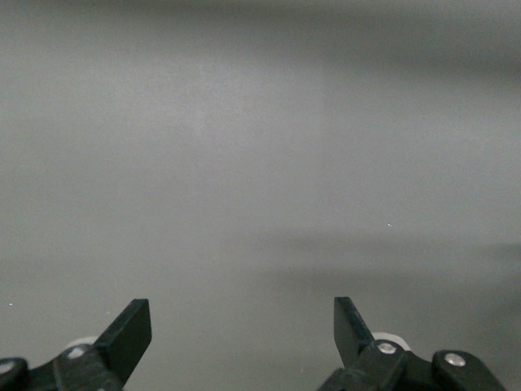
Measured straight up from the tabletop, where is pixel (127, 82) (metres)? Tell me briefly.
It's 0.000 meters up.
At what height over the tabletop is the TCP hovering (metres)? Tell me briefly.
The tips are 0.408 meters up.
